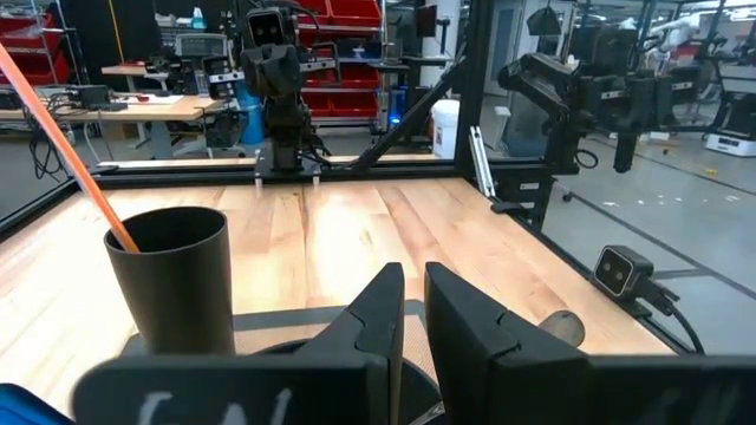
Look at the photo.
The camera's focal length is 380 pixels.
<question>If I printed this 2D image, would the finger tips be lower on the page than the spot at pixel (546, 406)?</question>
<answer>No</answer>
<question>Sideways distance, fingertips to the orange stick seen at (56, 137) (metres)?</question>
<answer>Left: 0.205 m</answer>
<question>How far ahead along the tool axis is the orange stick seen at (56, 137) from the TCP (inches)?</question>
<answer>~5.2 in</answer>
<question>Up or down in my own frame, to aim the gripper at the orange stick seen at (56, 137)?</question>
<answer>Up</answer>
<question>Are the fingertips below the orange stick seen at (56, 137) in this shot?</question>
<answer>Yes</answer>
